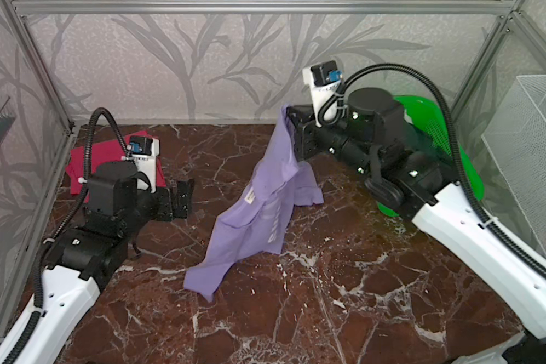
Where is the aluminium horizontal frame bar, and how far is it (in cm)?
(18, 4), 96.1 cm
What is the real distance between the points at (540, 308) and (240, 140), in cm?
86.7
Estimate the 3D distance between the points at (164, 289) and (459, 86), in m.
1.00
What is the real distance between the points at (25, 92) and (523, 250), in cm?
111.4
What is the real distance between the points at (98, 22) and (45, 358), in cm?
82.2
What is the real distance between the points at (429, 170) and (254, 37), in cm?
67.7
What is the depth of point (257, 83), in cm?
118.8
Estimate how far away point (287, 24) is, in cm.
104.0
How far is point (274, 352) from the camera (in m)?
0.82
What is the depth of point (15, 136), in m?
1.02
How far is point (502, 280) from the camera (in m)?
0.45
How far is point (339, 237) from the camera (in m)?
1.00
